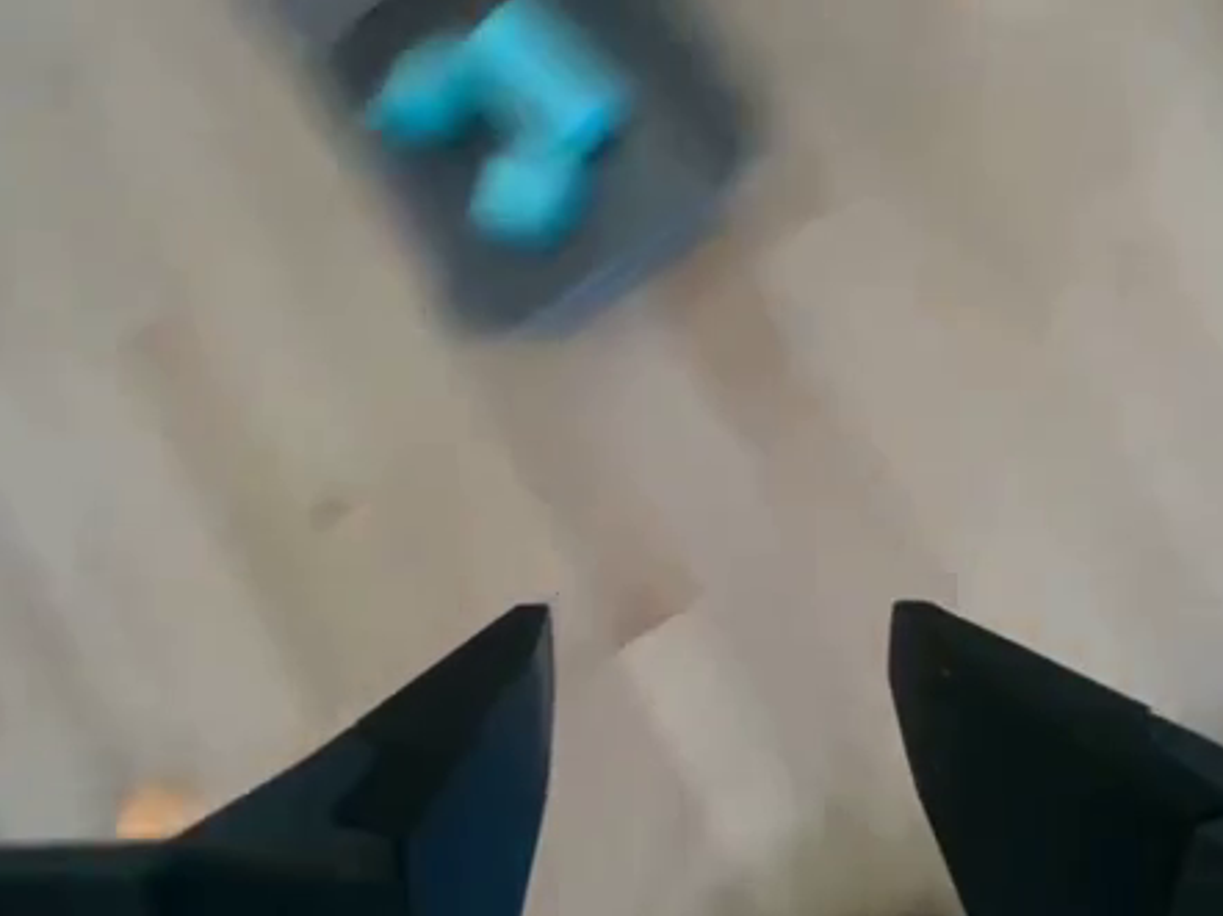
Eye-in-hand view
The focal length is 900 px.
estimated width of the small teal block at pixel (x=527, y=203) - 4.5 centimeters.
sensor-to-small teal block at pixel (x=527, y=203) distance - 38.2 centimeters.
